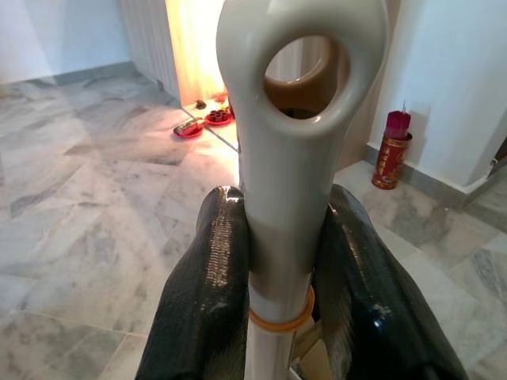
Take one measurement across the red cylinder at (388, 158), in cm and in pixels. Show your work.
Physical span ≈ 9.1 cm
Endpoints: (378, 155), (402, 163)
Span in the image = √((402 - 378)² + (163 - 155)²) = 25 px
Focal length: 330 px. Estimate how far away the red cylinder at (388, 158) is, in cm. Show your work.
Depth = focal length · physical span / span in the image = 330 · 9.1 / 25 = 120.1 cm
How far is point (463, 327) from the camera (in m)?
0.83
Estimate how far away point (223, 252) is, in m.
0.07
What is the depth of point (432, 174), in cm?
120.9
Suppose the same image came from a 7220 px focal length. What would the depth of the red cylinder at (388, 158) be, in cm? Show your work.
Depth = focal length · physical span / span in the image = 7220 · 9.1 / 25 = 2628.1 cm
